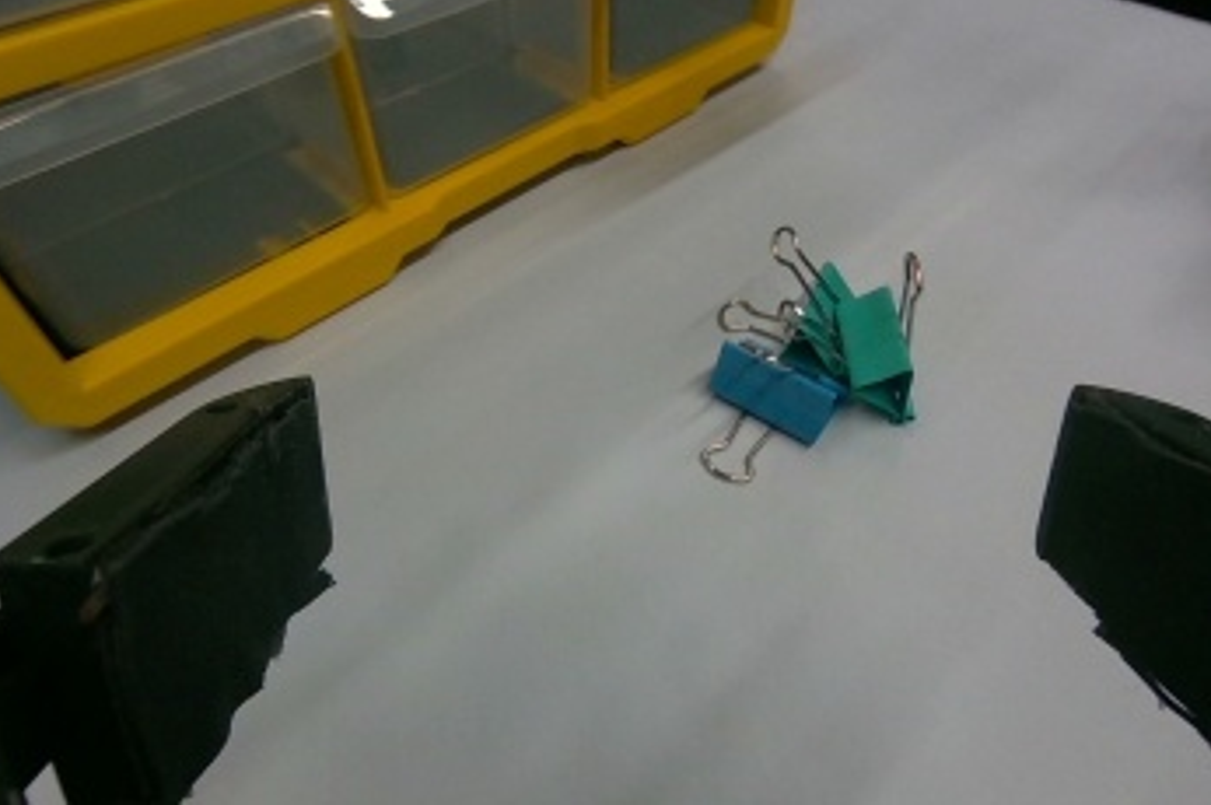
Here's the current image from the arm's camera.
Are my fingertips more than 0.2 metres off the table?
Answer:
No
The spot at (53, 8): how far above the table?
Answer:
It's 0.122 metres up.
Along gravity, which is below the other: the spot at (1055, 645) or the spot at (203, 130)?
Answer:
The spot at (1055, 645) is lower.
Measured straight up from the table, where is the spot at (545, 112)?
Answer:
It's 0.028 metres up.
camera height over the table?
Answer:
It's 0.211 metres up.
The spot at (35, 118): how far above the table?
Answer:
Its height is 0.101 metres.
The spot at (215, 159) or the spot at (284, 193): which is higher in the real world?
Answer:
The spot at (215, 159) is higher.
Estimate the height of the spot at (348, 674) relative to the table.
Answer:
It's 0.000 metres up.
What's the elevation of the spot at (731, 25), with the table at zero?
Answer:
Its height is 0.026 metres.
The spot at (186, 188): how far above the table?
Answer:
Its height is 0.062 metres.
